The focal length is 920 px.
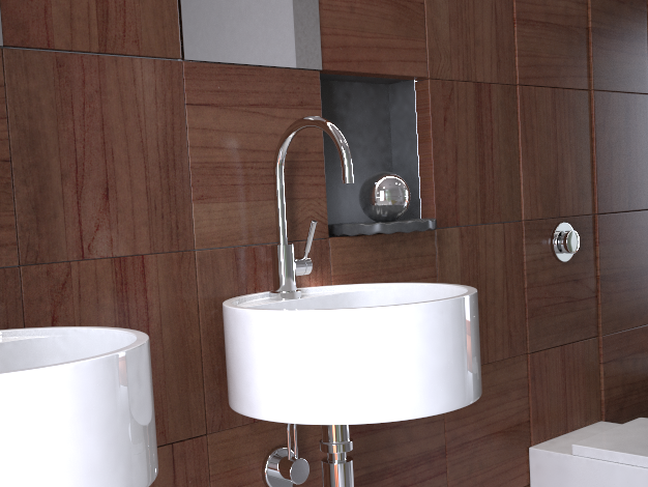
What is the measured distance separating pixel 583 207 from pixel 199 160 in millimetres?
1196

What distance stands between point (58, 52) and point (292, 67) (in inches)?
18.5

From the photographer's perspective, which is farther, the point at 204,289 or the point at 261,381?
the point at 204,289

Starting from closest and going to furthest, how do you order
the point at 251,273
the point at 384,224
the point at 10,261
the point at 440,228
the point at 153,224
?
the point at 10,261 < the point at 153,224 < the point at 251,273 < the point at 384,224 < the point at 440,228

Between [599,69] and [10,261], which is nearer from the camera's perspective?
[10,261]

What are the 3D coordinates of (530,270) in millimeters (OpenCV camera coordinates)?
(492, 66, 2215)

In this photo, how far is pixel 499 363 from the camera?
2.14m

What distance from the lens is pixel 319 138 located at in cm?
175

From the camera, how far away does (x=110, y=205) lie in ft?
4.72

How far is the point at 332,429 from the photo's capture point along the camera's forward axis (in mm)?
1531

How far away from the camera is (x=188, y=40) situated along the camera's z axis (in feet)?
5.06

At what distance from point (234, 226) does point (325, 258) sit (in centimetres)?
23

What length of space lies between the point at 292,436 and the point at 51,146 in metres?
0.70

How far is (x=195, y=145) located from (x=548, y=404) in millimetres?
1187

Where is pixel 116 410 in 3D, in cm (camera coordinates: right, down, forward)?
(-23, 18, 99)

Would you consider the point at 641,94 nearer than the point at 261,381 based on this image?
No

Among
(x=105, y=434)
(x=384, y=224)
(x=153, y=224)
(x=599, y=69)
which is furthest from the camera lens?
(x=599, y=69)

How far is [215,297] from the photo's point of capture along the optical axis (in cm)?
158

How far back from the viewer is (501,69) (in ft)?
7.05

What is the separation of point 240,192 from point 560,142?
3.33 feet

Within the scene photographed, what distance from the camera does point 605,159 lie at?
244 centimetres

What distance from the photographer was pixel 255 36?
5.38ft

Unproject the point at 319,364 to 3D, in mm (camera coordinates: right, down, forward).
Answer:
(-7, 173, 1311)
